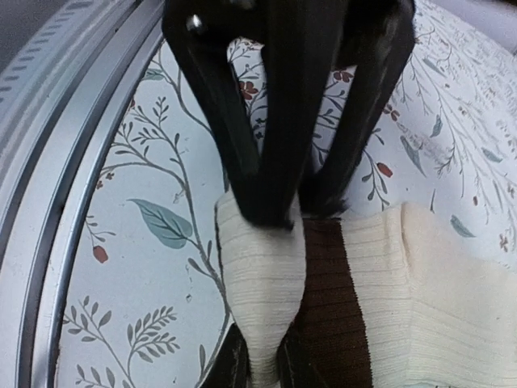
To bring the metal edge rail seen at (26, 259) to the brown fabric seen at (329, 323), is the motion to the right or to the left in the image?
a: right
b: left
=> a
In the image, does the metal edge rail seen at (26, 259) appear up or down from the brown fabric seen at (329, 323)?
a: down
b: up
=> b
